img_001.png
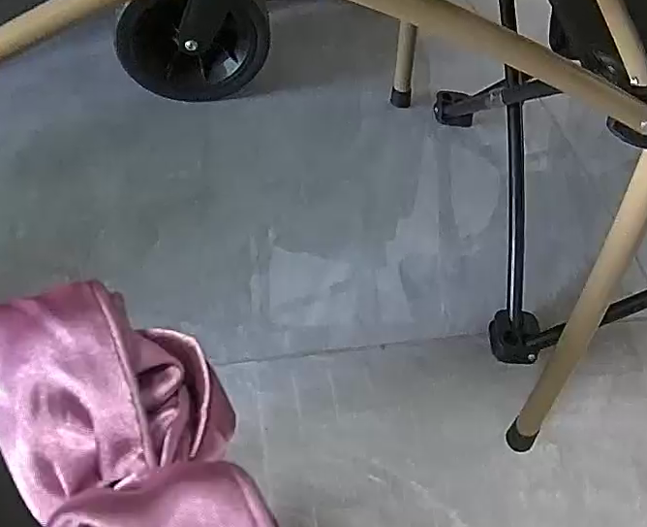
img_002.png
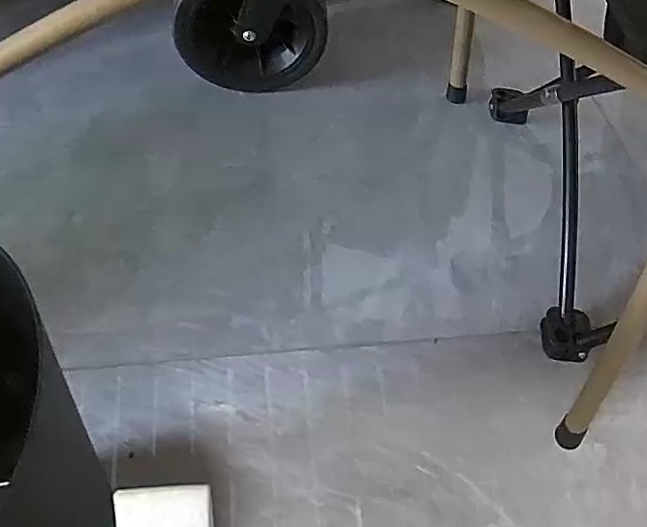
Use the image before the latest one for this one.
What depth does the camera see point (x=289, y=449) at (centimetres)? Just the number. 52.7
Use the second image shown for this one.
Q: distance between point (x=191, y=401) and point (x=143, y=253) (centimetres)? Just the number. 16.5
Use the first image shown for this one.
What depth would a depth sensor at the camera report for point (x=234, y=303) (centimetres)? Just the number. 61.3
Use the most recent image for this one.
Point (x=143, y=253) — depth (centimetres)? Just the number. 64.6
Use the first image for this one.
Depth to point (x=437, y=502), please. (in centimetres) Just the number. 50.9
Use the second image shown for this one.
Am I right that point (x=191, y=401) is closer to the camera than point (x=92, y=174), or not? yes
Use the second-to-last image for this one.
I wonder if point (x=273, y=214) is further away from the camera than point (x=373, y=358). yes
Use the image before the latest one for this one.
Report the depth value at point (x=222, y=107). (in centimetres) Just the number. 79.1
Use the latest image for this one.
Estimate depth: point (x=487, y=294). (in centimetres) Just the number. 63.3
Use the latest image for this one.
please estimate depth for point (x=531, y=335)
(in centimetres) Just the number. 60.7
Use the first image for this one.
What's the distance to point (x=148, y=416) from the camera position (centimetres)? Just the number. 13.0
